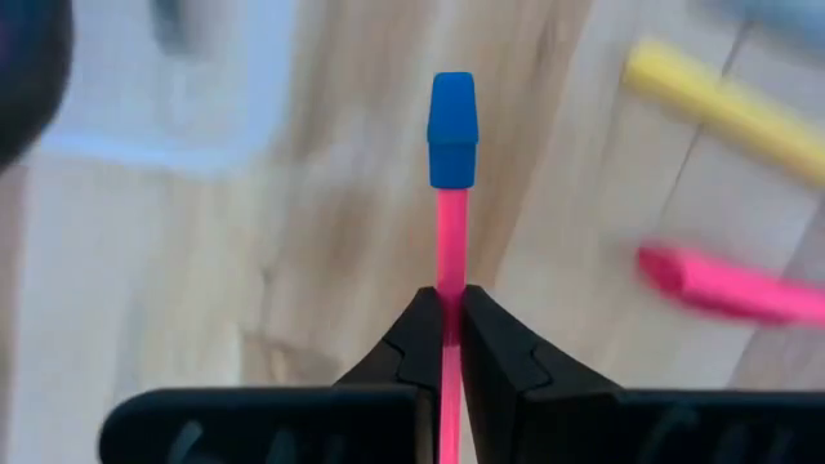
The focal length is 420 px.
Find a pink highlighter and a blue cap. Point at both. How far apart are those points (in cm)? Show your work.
Pink highlighter: pixel (728, 290), depth ≈ 13.1 cm
Blue cap: pixel (454, 120), depth ≈ 8.7 cm
Gap across the image ≈ 10.0 cm
Depth gap = 13.1 − 8.7 = 4.4 cm
Total distance = √(gap across the image² + depth gap²) = √(10.0² + 4.4²) = 10.9 cm
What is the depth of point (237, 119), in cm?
14.0
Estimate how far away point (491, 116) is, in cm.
13.5
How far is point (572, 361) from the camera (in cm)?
6.7
